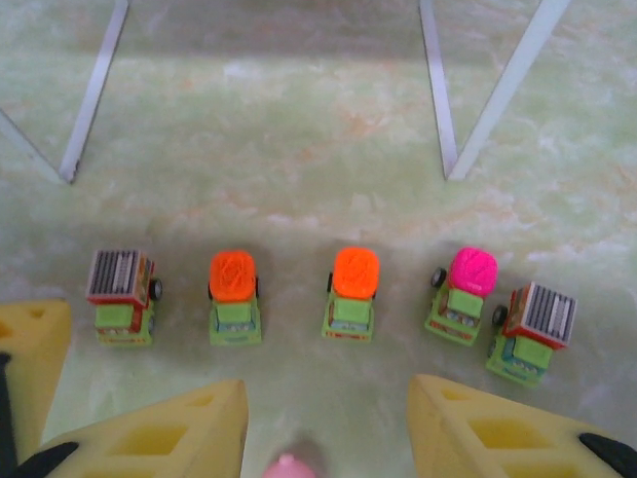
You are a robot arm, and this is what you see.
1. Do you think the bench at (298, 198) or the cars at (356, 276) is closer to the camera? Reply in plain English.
Between the bench at (298, 198) and the cars at (356, 276), the lens is nearest to the cars.
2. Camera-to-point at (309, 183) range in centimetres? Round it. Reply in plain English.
The camera is separated from the point at (309, 183) by 29 centimetres.
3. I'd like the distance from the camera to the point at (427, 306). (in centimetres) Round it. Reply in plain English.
The depth of the point at (427, 306) is 25 centimetres.
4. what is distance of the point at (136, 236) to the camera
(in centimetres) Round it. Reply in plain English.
The point at (136, 236) has a depth from the camera of 27 centimetres.
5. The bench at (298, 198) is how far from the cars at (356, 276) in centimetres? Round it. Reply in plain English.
The vector from the cars at (356, 276) to the bench at (298, 198) has a length of 9 centimetres.
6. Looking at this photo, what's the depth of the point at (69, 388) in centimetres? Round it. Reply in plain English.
The camera is separated from the point at (69, 388) by 23 centimetres.
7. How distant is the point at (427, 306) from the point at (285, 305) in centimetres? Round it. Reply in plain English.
The vector from the point at (285, 305) to the point at (427, 306) has a length of 9 centimetres.
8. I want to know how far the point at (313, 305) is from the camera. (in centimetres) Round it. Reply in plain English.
The distance from the camera to the point at (313, 305) is 25 centimetres.
